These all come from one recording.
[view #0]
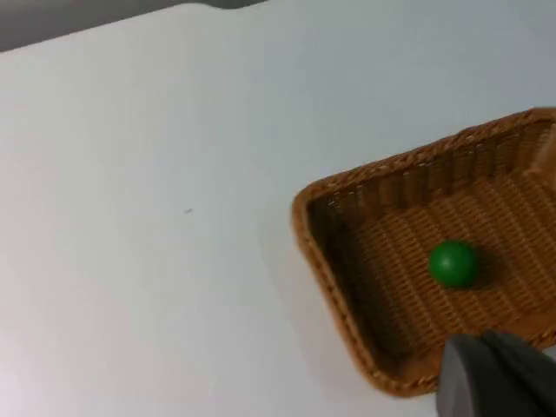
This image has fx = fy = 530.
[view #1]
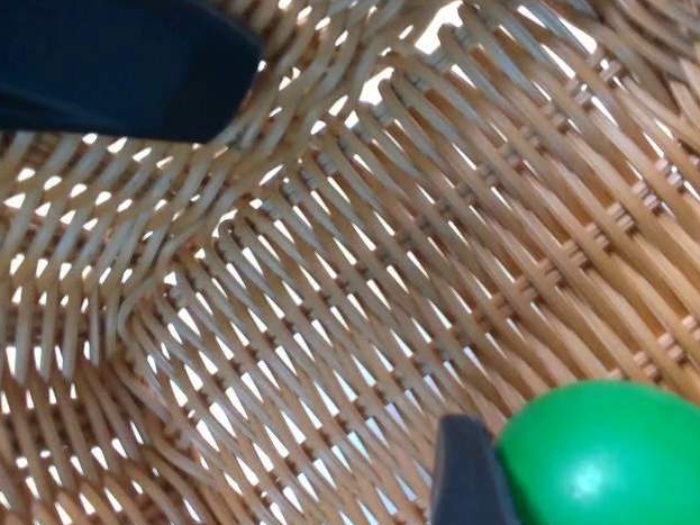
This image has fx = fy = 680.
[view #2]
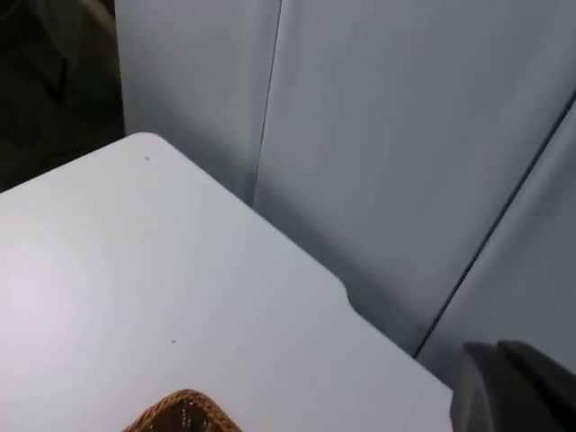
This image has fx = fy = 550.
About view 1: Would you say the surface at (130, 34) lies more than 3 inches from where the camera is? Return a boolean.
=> True
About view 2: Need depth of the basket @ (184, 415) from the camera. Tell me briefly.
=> It's roughly 26.0 inches from the lens.
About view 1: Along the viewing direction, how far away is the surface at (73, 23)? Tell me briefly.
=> Depth: 4.6 inches.
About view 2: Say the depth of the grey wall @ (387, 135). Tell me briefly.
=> Estimated at 29.1 inches.
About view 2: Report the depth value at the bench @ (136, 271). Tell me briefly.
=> 31.9 inches, roughly.
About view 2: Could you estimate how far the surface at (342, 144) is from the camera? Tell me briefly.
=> 31.8 inches.
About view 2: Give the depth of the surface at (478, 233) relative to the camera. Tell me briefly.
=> 28.0 inches, roughly.
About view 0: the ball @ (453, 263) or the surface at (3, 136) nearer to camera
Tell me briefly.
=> The ball @ (453, 263) is in front.
